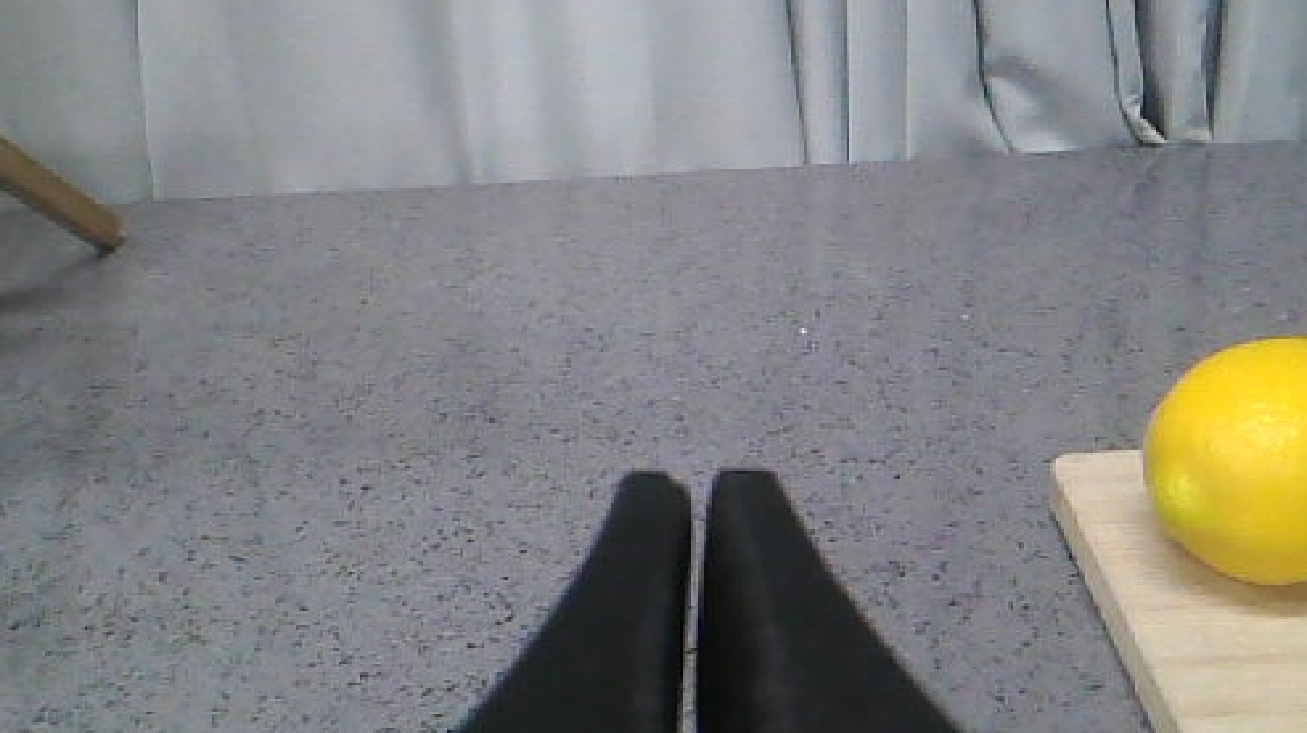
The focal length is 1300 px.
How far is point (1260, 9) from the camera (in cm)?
71.9
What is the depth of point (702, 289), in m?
0.616
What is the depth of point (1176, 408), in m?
0.373
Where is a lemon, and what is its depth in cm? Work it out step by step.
Pixel: (1289, 443)
Edges: (1269, 338), (1303, 579)
Apparent size = sqrt((1303 - 1269)^2 + (579 - 338)^2) = 243 px
Actual size ≈ 6.6 cm
Depth = focal length * actual size / apparent size = 1300 * 6.6 / 243 = 35.3 cm
